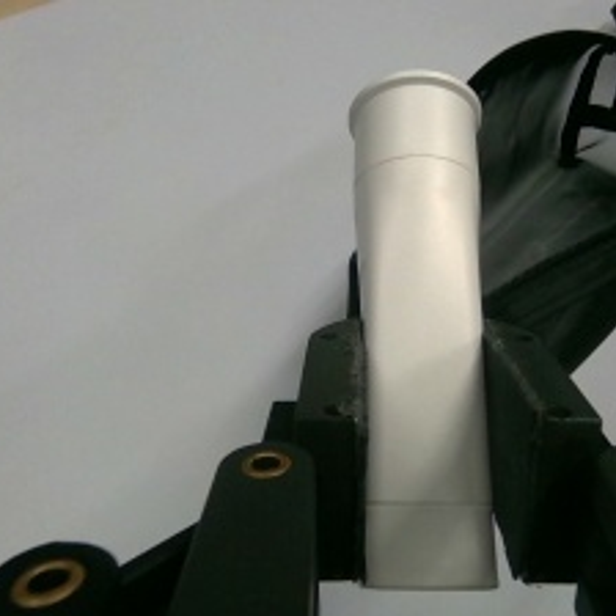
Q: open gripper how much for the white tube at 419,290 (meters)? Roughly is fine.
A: 0.02 meters
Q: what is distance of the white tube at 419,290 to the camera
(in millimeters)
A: 105 millimeters
